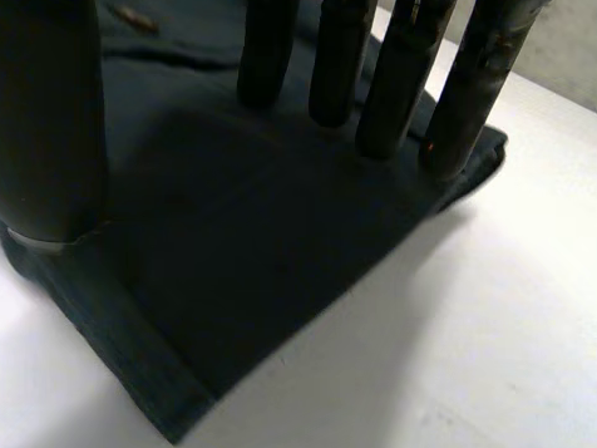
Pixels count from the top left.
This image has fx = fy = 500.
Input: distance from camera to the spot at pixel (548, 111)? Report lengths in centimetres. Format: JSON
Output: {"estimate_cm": 49.9}
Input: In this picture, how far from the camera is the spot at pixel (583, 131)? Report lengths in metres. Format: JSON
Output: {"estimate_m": 0.477}
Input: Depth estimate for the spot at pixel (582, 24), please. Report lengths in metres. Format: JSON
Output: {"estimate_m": 0.551}
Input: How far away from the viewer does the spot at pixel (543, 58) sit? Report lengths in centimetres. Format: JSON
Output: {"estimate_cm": 58.1}
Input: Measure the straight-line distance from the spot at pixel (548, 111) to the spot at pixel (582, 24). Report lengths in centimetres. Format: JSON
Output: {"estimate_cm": 13.5}
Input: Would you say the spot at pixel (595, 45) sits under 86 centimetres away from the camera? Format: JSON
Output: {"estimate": true}
